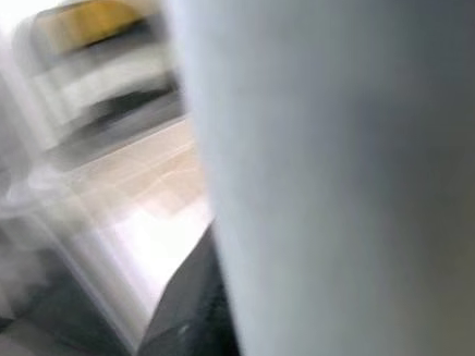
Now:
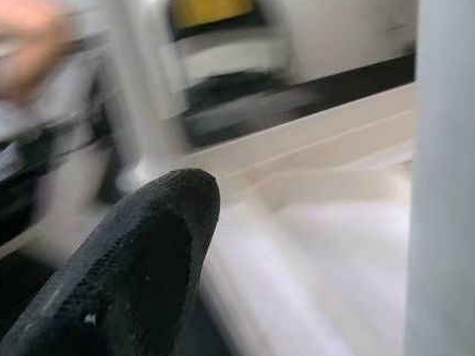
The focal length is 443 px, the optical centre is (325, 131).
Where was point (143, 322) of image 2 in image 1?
on the gripper
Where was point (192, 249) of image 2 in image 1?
on the gripper
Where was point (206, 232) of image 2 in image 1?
on the gripper
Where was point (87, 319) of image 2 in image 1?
on the gripper
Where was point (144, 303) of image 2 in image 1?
on the gripper
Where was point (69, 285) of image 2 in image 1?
on the gripper
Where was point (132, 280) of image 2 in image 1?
on the gripper
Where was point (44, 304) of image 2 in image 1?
on the gripper
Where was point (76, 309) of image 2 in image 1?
on the gripper
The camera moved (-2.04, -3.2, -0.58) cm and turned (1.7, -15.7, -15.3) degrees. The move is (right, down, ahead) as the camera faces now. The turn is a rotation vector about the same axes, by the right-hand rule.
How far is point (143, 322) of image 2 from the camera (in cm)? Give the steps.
Match in image 1: it moves with the camera, so can't triangulate
Depth ≈ 6.7 cm
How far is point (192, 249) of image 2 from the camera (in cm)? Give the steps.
Match in image 1: it moves with the camera, so can't triangulate
Depth ≈ 8.3 cm
